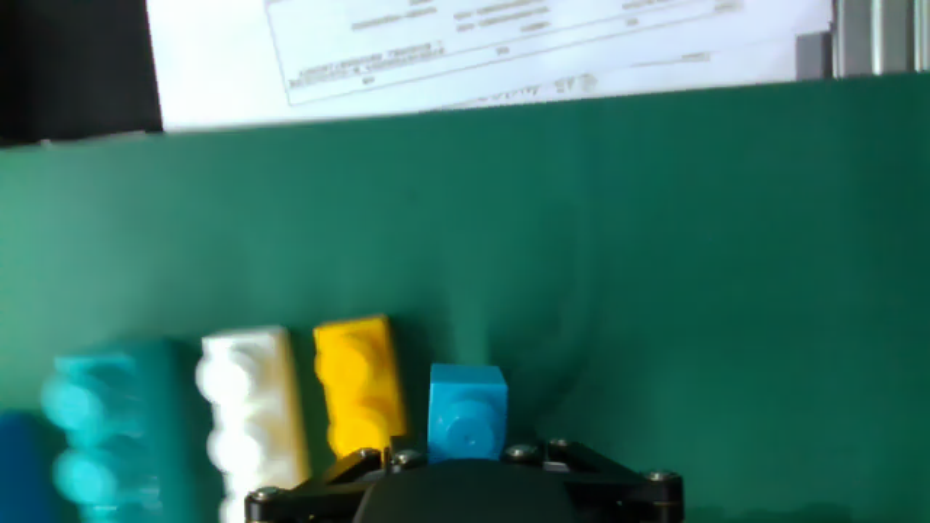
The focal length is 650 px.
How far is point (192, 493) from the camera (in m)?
0.339
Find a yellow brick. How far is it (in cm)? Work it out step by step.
Position in the image: (356, 385)
Endpoints: (324, 392), (400, 378)
Span in pixels = sqrt((400 - 324)^2 + (392 - 378)^2) = 77 px
Real span ≈ 3.6 cm
Depth = focal length * real span / span in pixels = 650 * 3.6 / 77 = 30.4 cm
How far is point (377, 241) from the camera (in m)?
0.323
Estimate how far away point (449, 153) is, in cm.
31.7
